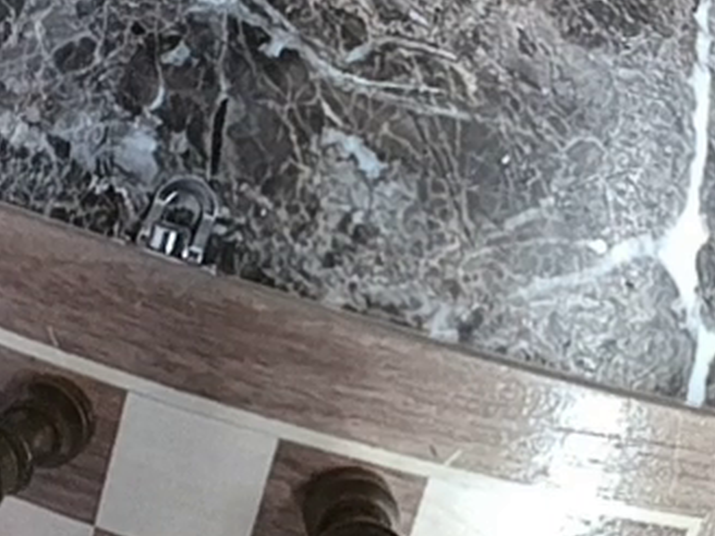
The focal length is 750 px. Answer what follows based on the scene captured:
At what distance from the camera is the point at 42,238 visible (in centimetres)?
13.8

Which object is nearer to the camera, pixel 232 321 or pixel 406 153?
pixel 232 321

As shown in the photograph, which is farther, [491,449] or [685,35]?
[685,35]

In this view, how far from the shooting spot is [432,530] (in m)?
0.144

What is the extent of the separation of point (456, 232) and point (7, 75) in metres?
0.113

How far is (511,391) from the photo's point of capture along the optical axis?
5.74 inches

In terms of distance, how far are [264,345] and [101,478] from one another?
0.141ft

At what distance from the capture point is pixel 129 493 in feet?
0.458

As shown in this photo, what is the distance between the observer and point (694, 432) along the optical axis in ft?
0.488

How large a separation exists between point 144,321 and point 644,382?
117mm

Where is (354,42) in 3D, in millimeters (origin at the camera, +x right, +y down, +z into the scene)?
(-1, -52, 167)

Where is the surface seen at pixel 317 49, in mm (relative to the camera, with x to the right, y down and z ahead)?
(-9, -50, 167)

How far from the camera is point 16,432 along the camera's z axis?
110 millimetres

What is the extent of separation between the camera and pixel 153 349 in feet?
0.459

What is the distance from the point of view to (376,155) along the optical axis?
0.168 metres

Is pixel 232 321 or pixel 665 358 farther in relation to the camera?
pixel 665 358

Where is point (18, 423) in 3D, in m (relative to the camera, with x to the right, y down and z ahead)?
(-0.057, 0.027, 0.115)

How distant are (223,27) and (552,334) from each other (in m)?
0.105

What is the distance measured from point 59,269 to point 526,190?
0.341 ft

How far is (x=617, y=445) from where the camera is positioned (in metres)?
0.147

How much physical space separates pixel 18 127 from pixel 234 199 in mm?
55
